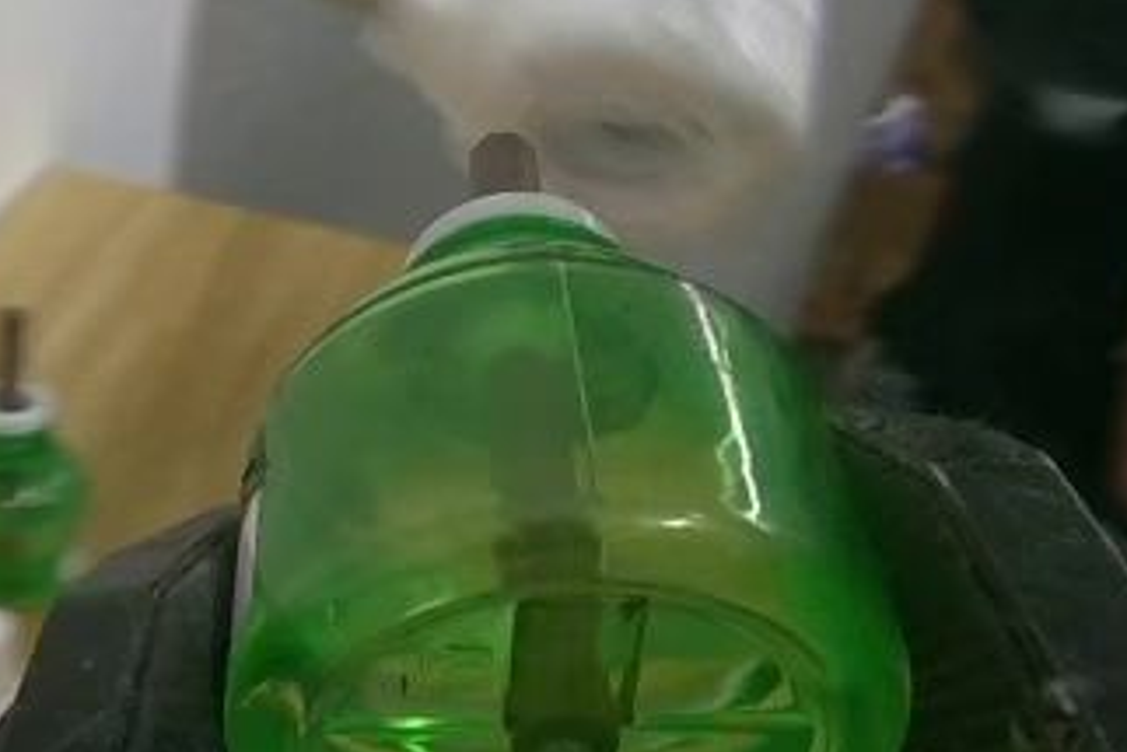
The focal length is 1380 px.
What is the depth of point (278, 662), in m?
0.078
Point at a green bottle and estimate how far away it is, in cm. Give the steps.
Position in the image: (568, 666)
Opposite edges: (243, 556), (866, 556)
Size in pixels = 866 - 243 = 623 px
Real size ≈ 3.7 cm
Depth = focal length × real size / size in pixels = 1380 × 3.7 / 623 = 8.2 cm
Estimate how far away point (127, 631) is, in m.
0.079
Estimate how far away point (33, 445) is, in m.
0.358
